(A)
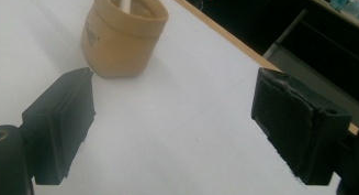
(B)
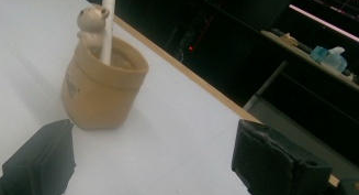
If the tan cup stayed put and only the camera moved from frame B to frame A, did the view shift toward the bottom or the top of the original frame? the bottom
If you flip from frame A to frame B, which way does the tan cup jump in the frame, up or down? down
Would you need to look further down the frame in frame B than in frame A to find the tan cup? yes
